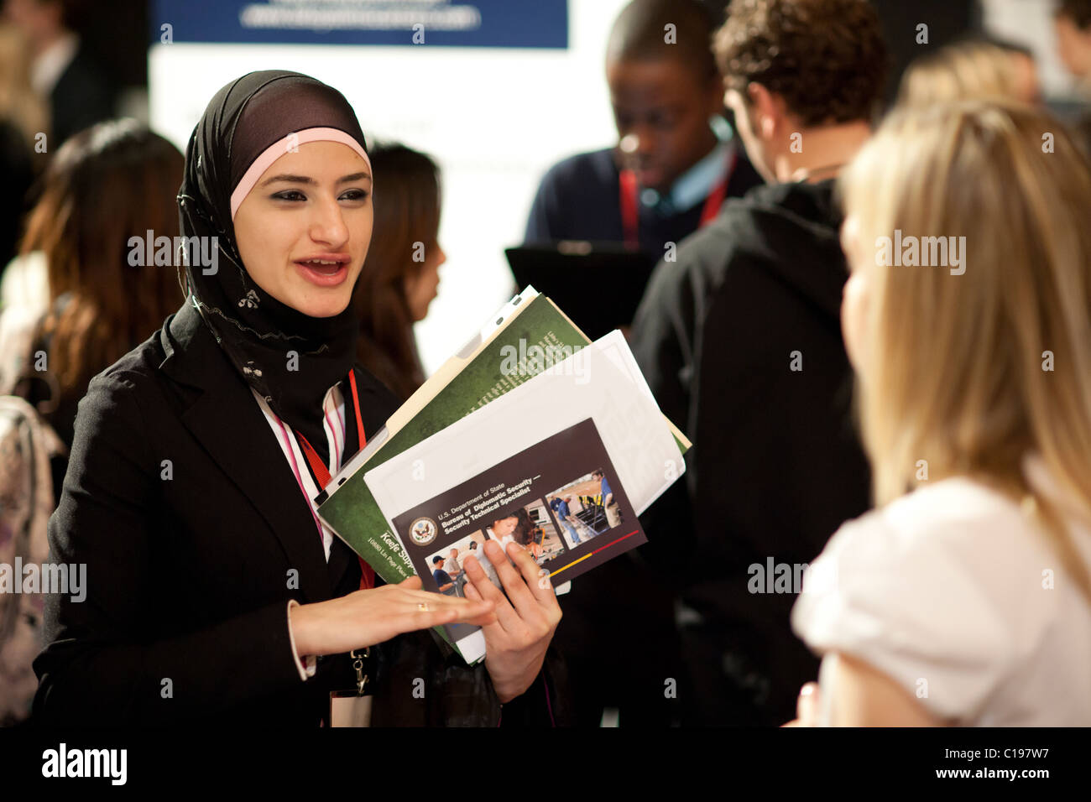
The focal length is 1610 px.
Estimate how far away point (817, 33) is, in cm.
201.7
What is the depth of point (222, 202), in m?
1.58
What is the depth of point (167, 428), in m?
1.50
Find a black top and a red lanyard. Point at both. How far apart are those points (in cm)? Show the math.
Black top: at (754, 413), depth ≈ 193.6 cm
Red lanyard: at (324, 471), depth ≈ 157.9 cm
Gap across the image ≈ 47.1 cm
Depth gap = 193.6 − 157.9 = 35.7 cm
Distance = √(gap across the image² + depth gap²) = √(47.1² + 35.7²) = 59.1 cm
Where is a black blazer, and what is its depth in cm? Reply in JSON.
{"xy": [213, 562], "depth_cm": 150.2}
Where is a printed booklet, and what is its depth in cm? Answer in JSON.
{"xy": [526, 514], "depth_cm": 149.7}
